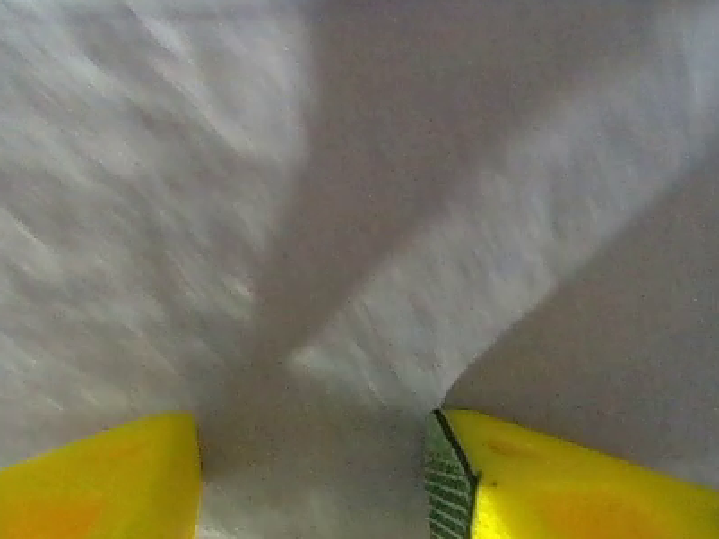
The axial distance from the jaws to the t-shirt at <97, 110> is 17 millimeters.
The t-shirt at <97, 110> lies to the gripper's left.
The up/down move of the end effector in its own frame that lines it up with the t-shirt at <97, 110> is 41 millimeters up.
